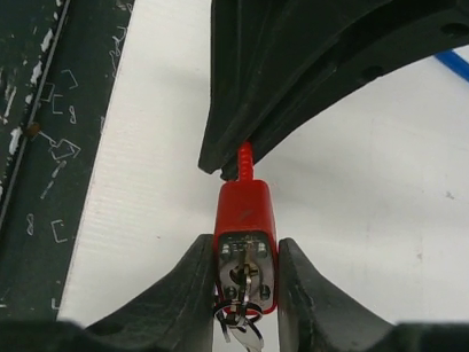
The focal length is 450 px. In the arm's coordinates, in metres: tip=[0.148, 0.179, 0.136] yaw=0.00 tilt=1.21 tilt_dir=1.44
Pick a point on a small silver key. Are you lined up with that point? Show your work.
Small silver key: at (249, 336)
Where the gripper would land, going straight down: (247, 249)
Gap right in the picture ~ -0.002 m
Gap up in the picture ~ -0.027 m
Picture right, in the arm's axes = (cos(yaw), sin(yaw)) = (cos(0.00), sin(0.00)) = (1.000, 0.000)
Picture up, in the arm's axes = (-sin(yaw), cos(yaw)) = (0.000, 1.000)
Move = gap right * picture right + gap up * picture up = -0.002 * (1.000, 0.000) + (-0.027) * (0.000, 1.000) = (-0.002, -0.027) m
Goal = tip + move = (0.148, 0.179) + (-0.002, -0.027) = (0.146, 0.152) m
Distance to move = sqrt((-0.002)**2 + (-0.027)**2) = 0.027 m
Lined up (within 0.02 m)? 0.027 >= 0.02, so no
